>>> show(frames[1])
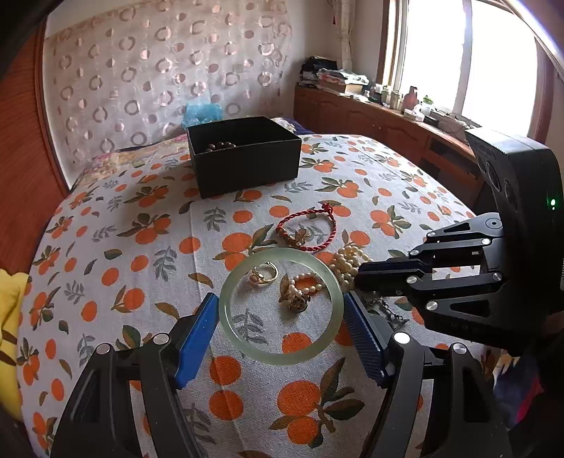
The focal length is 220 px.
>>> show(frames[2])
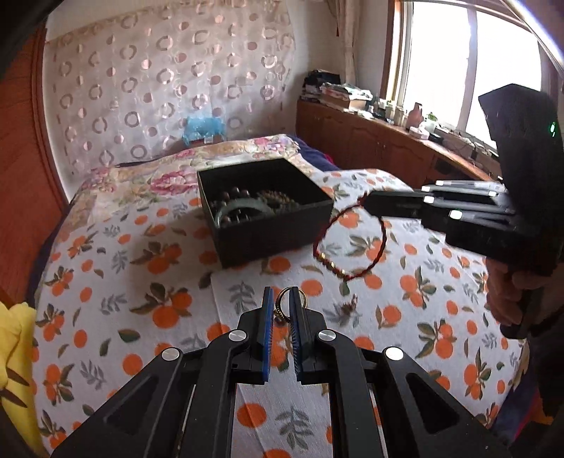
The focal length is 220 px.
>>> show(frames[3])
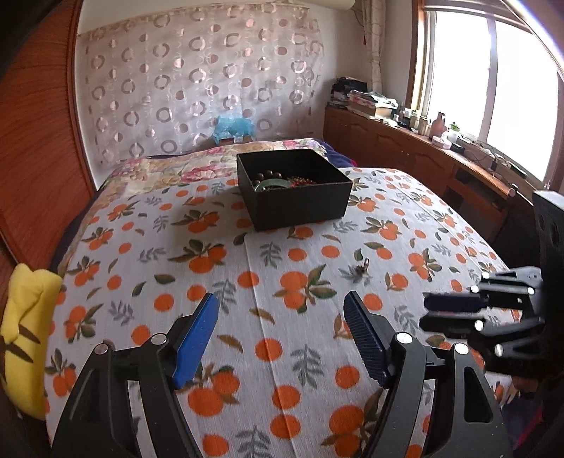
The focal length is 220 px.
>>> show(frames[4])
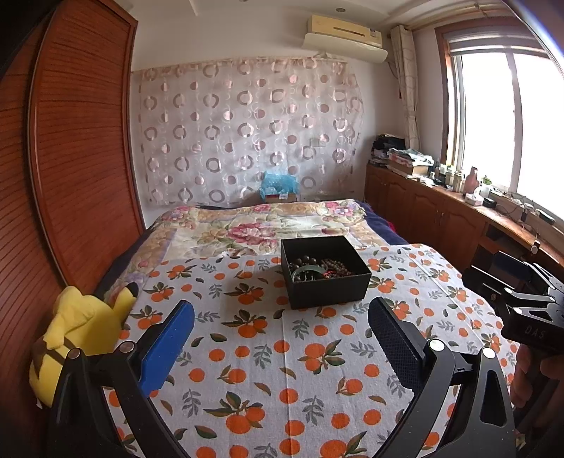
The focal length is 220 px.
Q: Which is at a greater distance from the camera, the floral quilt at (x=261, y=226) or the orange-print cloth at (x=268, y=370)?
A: The floral quilt.
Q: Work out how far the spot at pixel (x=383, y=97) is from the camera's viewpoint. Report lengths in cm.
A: About 182.0 centimetres.
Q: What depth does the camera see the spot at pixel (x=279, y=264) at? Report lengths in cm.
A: About 43.5 centimetres.
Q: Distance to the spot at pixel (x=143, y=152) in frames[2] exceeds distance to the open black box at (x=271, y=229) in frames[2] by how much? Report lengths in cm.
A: About 134.8 centimetres.
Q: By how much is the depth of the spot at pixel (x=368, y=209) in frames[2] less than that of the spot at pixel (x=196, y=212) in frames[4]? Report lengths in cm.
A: 123.0 centimetres.
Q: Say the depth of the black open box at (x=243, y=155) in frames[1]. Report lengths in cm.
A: About 22.1 centimetres.
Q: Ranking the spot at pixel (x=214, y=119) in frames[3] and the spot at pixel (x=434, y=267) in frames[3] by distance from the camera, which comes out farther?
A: The spot at pixel (x=214, y=119) in frames[3].
